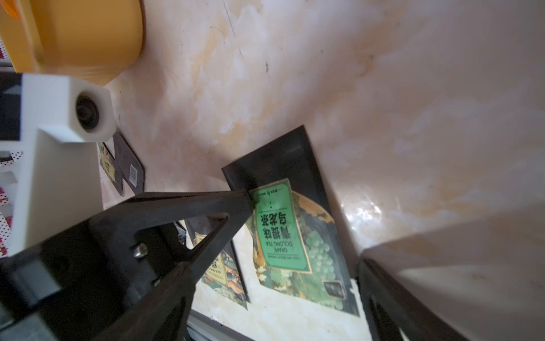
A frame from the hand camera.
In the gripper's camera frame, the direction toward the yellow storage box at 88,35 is up.
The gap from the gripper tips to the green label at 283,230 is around 1.3 inches.
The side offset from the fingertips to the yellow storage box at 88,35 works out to 4.9 inches left.
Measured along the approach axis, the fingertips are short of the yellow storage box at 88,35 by 3.4 inches.
